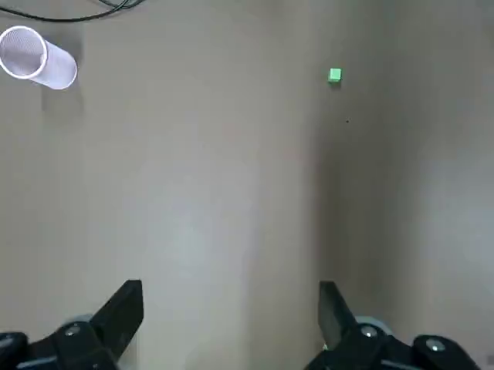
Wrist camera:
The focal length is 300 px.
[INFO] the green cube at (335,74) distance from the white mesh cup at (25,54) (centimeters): 61.5
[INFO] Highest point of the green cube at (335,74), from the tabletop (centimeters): 1.9
